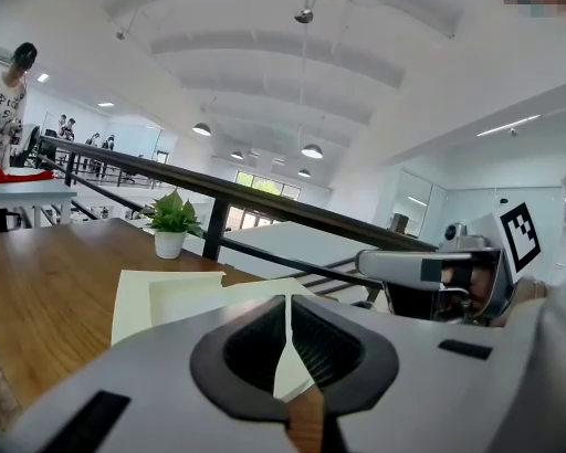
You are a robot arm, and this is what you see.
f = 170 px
[INFO] Euclidean distance the surface at (x=238, y=64) to the folder located at (x=173, y=295): 13.5 feet
[INFO] the surface at (x=238, y=64) camera range: 8.2 feet
[INFO] the folder located at (x=173, y=295) distance from viewpoint: 1.1 feet
[INFO] the surface at (x=293, y=206) depth: 1.9 feet
[INFO] true distance the surface at (x=271, y=212) to the surface at (x=293, y=206): 0.3 feet
